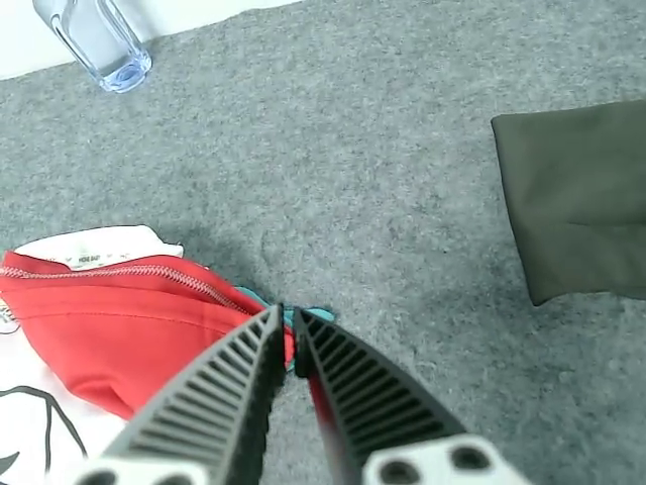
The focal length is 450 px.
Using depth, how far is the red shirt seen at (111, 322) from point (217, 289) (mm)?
~69 millimetres
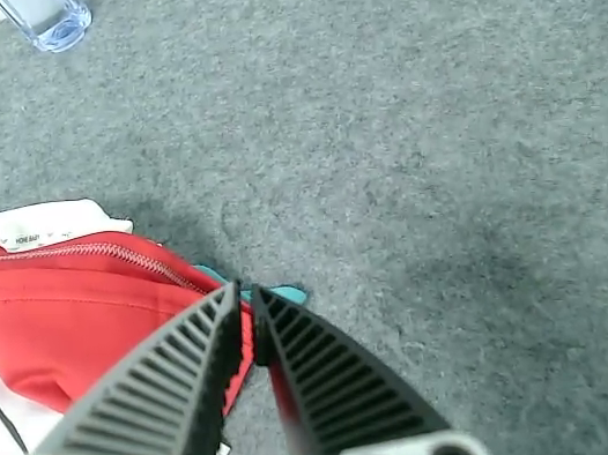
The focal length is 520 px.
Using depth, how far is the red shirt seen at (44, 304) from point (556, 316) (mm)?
~278 millimetres
